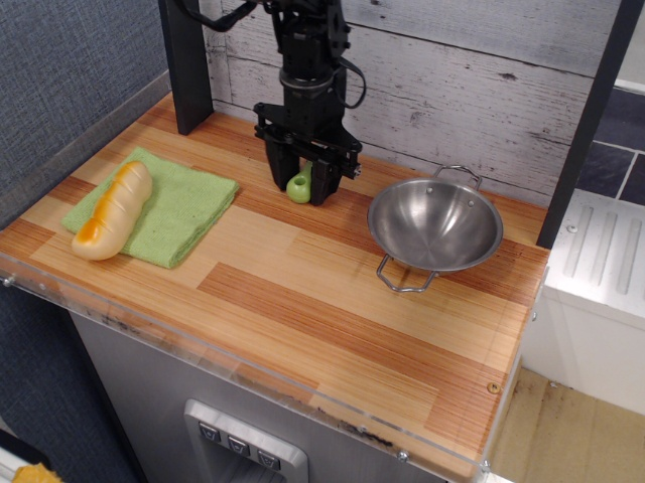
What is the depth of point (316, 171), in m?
0.484
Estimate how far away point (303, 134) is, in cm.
47.5
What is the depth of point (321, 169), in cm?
47.9
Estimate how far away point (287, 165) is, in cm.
52.5
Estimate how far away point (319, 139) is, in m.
0.471
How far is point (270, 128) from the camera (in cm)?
51.5
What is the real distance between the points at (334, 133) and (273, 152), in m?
0.057
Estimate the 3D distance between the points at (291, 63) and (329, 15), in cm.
4.8
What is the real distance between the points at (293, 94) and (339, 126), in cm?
4.8
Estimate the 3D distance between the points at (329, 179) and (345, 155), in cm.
2.4
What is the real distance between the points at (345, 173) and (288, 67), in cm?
9.1
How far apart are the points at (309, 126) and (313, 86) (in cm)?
3.5
